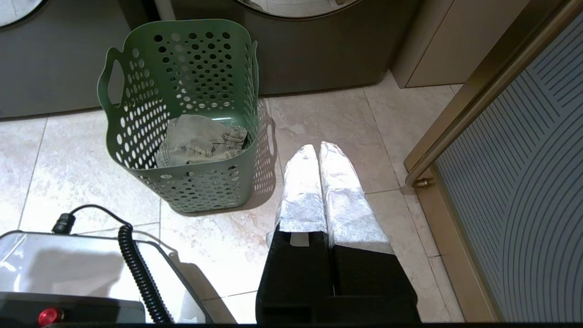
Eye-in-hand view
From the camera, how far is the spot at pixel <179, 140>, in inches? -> Approximately 27.8 in.
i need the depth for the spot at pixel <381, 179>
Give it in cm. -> Close to 85.6 cm.
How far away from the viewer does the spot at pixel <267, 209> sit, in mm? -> It's about 783 mm away.
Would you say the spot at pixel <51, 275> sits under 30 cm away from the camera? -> No.
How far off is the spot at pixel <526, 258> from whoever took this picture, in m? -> That's 0.523 m.
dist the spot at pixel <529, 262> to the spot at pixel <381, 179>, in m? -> My estimate is 0.400 m.
